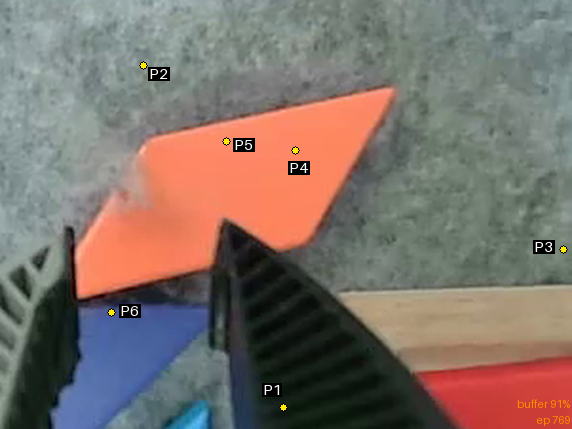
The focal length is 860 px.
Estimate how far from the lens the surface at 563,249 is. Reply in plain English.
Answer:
About 7.3 inches from the camera.
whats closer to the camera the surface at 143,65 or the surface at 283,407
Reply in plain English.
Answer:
The surface at 283,407 is nearer.
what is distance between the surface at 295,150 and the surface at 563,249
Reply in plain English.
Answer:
Looks like 2.4 inches.
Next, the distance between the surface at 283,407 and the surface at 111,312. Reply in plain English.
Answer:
Roughly 2.5 inches in a straight line.
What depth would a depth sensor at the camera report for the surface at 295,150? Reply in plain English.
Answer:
It's roughly 6.3 inches from the lens.
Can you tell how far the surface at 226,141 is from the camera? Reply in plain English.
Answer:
About 6.1 inches.
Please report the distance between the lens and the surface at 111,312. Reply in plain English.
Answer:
It's about 6.1 inches away.
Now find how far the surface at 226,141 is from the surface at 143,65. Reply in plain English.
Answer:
It's about 0.9 inches.
